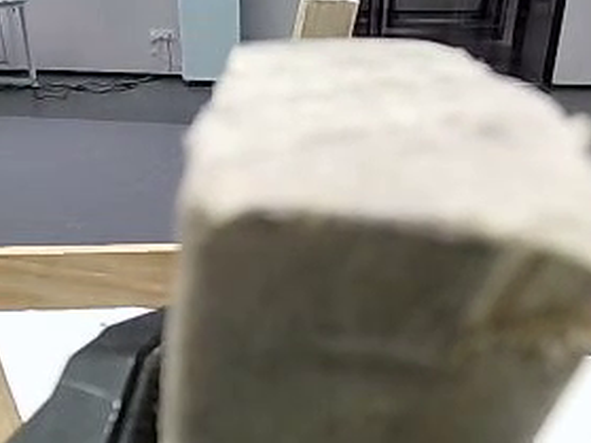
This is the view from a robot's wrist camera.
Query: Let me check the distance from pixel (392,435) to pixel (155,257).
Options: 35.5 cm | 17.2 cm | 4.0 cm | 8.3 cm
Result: 17.2 cm
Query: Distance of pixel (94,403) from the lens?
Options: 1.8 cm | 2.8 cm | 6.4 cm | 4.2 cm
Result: 6.4 cm
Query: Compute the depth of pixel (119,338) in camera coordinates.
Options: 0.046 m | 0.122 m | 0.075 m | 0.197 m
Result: 0.075 m
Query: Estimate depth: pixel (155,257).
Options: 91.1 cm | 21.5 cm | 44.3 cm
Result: 21.5 cm
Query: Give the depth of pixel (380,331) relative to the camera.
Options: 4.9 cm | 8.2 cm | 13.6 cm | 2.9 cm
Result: 4.9 cm
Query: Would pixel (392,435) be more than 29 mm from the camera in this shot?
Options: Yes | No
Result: Yes
